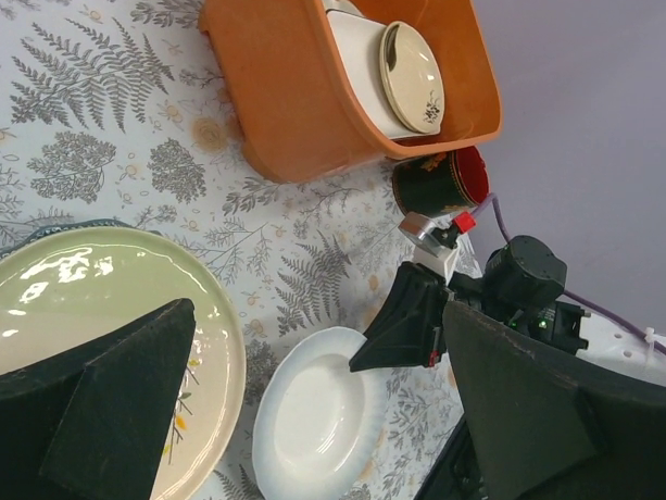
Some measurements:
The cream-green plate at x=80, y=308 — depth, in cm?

27.6 cm.

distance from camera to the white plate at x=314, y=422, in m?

0.437 m.

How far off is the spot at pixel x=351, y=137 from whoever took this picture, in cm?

37.0 cm.

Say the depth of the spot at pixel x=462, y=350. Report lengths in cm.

13.1 cm.

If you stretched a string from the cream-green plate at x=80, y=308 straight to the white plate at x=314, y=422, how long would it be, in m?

0.260 m.

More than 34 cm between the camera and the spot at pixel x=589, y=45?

Yes.

